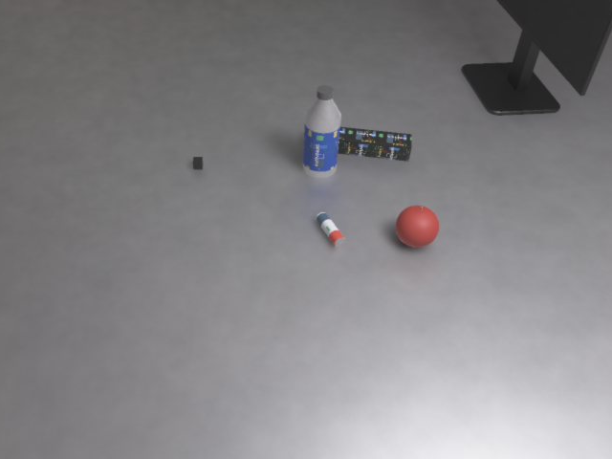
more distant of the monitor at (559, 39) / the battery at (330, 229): monitor
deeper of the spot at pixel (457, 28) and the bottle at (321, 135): spot at pixel (457, 28)
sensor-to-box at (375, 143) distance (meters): 1.20
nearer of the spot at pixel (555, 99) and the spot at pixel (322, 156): spot at pixel (322, 156)
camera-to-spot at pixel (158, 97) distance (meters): 1.36
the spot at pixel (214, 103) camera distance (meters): 1.35
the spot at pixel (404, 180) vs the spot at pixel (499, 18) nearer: spot at pixel (404, 180)
